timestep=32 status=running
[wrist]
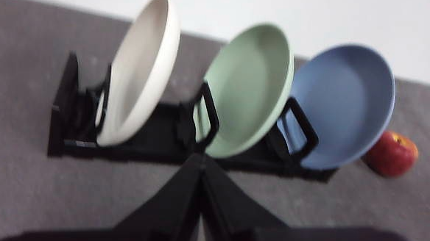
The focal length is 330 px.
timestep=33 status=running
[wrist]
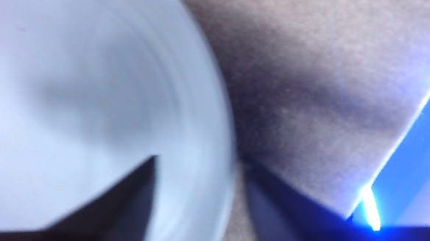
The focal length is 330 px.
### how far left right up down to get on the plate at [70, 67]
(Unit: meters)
left 0.064 / up 0.027

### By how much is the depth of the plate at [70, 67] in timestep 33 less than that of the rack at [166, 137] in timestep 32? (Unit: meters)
0.318

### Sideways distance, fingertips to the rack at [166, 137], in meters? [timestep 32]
left 0.050

